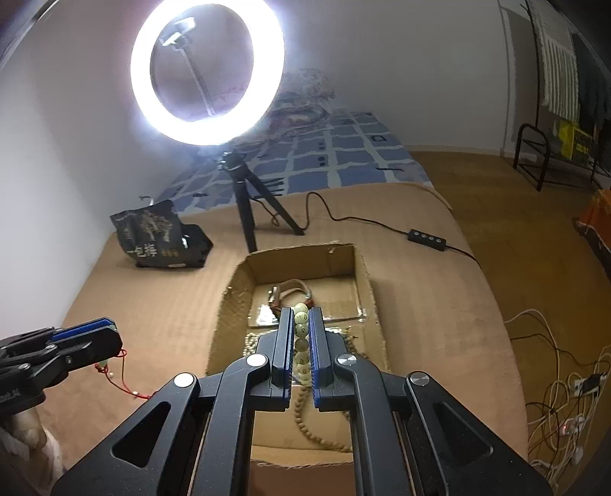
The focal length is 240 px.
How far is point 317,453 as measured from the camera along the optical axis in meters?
0.169

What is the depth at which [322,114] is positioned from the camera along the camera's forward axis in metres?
0.915

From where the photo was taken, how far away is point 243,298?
31.5cm

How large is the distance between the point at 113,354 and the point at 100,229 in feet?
2.447

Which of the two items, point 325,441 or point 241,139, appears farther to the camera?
point 241,139

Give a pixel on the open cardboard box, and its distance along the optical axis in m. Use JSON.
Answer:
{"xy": [237, 282], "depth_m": 0.309}

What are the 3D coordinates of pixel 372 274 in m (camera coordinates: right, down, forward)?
(0.107, 0.031, 0.338)

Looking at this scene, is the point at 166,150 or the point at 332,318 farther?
the point at 166,150

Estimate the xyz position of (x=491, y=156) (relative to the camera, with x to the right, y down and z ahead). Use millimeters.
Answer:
(1465, -746, 1239)

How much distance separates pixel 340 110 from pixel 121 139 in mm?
1244

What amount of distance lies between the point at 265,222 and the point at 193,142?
0.234 meters

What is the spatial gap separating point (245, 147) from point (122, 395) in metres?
1.066

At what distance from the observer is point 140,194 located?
761mm

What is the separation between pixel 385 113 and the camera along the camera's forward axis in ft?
4.127

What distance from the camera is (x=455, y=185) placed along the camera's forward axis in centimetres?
103.8

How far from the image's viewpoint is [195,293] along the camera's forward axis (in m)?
0.380

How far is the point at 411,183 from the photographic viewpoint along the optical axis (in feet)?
1.634

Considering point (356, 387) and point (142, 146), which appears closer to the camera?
point (356, 387)
